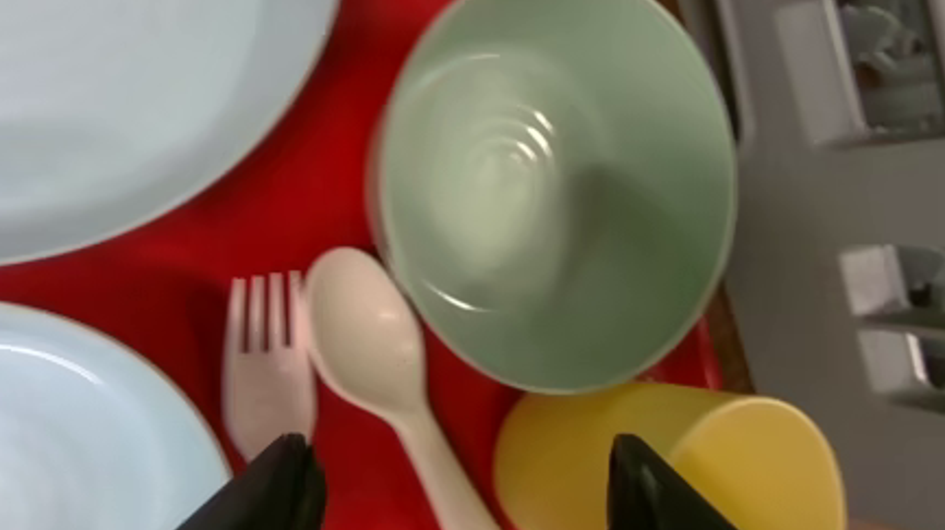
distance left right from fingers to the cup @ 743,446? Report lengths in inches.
3.0 right

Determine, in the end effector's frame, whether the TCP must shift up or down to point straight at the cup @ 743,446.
down

